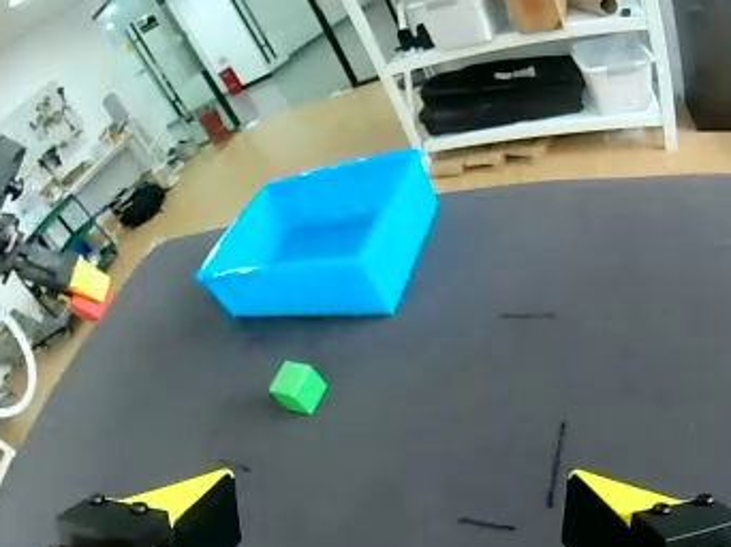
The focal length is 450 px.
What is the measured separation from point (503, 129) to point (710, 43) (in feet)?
3.191

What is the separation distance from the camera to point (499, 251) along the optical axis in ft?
1.319

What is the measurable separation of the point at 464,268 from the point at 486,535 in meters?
0.239

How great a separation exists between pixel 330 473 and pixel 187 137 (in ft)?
16.309

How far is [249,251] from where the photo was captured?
1.753ft

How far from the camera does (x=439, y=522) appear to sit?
0.812 ft

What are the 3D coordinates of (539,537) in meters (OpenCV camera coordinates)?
(0.096, 0.149, 0.211)

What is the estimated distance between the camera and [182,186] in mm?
4030

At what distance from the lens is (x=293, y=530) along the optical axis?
0.942 feet

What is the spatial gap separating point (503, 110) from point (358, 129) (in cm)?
133.2

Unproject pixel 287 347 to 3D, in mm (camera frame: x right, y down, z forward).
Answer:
(-78, 72, 440)

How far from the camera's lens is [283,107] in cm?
414.8

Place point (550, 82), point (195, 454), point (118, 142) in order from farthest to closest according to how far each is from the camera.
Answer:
point (118, 142) > point (550, 82) > point (195, 454)

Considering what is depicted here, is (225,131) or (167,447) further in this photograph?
(225,131)

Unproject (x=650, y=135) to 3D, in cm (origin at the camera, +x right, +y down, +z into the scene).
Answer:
(116.9, -61.9, 157.0)

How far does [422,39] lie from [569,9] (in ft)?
2.020

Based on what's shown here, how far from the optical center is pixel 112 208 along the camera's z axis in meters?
4.093

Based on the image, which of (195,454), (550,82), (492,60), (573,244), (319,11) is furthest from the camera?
(319,11)

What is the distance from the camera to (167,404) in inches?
18.25

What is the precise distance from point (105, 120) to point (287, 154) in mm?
2759

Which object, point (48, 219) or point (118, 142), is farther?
point (118, 142)

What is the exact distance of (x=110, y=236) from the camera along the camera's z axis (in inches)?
154.75

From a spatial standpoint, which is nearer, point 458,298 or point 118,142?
point 458,298
